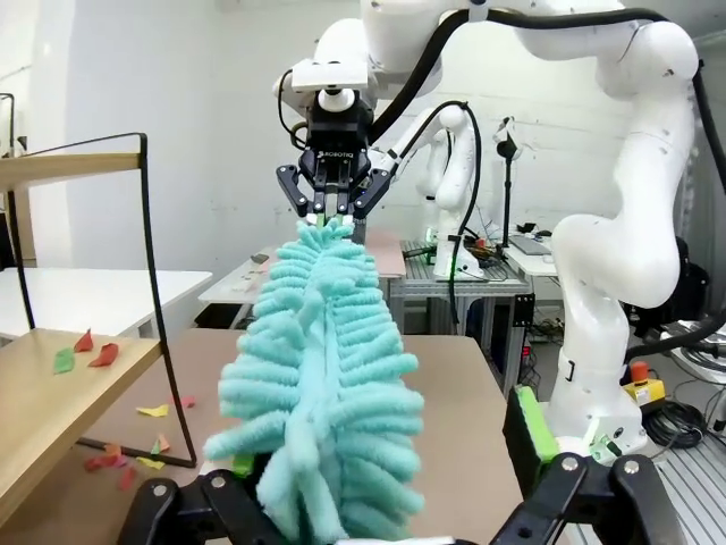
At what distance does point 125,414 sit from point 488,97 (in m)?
3.228

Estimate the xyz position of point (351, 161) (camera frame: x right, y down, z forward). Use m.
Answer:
(-0.022, -0.138, 0.414)

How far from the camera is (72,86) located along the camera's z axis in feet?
4.094

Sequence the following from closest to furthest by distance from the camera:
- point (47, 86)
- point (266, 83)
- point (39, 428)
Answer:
point (39, 428), point (47, 86), point (266, 83)

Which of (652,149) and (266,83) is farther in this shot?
(266,83)

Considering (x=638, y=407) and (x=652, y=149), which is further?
(x=638, y=407)

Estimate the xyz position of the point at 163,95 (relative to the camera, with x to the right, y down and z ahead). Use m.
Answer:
(-1.250, -1.187, 2.047)

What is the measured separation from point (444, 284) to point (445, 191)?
0.375 meters

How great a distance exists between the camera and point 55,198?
138.1 centimetres

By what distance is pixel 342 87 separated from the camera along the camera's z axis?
0.362m

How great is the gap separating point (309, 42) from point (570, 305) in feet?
9.922

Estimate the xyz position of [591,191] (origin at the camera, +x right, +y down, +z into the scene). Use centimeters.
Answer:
(192.1, -89.1, 315.2)

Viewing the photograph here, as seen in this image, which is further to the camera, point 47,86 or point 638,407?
point 47,86

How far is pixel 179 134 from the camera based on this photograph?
2.337m

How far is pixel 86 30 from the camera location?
121.8 cm

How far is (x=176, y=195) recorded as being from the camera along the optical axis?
2.391 m

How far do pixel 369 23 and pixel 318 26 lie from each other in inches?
115.72

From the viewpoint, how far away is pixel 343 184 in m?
0.401

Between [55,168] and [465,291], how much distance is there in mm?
1531

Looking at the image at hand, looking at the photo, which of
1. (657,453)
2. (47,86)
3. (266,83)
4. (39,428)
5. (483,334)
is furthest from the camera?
(266,83)

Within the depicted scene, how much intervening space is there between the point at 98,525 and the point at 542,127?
354.0 centimetres

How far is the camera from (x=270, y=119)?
9.525 ft

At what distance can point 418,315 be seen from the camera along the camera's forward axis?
2225 mm
